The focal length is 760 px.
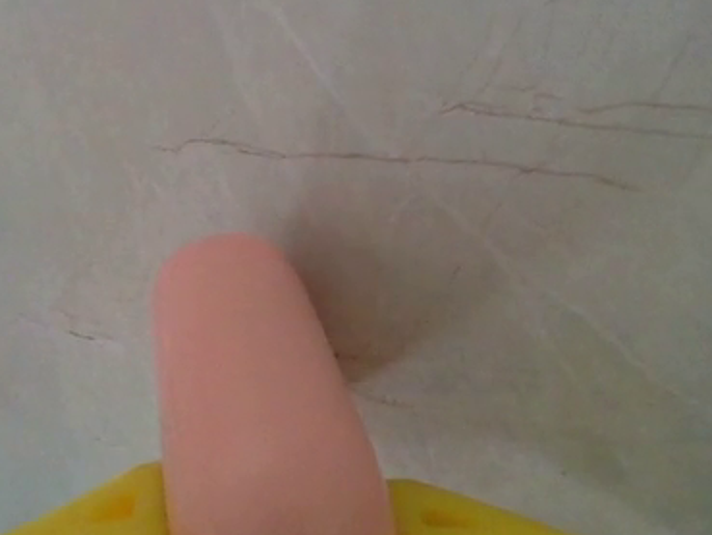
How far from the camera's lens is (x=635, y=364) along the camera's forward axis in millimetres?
89

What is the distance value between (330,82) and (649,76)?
3.8 cm

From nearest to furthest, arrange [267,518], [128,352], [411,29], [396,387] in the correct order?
1. [267,518]
2. [411,29]
3. [396,387]
4. [128,352]

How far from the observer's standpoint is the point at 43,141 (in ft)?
0.45

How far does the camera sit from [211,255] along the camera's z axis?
0.304 feet

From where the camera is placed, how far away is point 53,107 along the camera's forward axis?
132 millimetres

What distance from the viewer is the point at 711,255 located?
0.261 ft

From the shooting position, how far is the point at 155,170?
12.2cm

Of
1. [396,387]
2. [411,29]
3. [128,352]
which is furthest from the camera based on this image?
[128,352]

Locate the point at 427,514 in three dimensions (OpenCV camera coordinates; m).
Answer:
(0.007, 0.026, 0.081)

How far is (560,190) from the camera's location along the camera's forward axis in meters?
0.09

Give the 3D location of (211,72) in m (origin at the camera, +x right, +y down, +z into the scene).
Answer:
(-0.021, -0.028, 0.107)

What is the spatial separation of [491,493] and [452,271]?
33 mm

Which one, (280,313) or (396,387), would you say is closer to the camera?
(280,313)

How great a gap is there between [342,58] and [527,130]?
25 mm

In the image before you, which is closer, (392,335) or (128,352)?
(392,335)

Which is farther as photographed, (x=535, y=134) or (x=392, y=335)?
(x=392, y=335)

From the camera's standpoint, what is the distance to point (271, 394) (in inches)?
2.86

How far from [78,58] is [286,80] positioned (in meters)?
0.04

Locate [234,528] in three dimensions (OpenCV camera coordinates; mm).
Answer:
(-10, 22, 65)

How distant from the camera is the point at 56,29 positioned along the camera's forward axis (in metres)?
0.12

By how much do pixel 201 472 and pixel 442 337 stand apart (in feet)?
0.14

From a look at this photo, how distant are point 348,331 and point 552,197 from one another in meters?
0.04
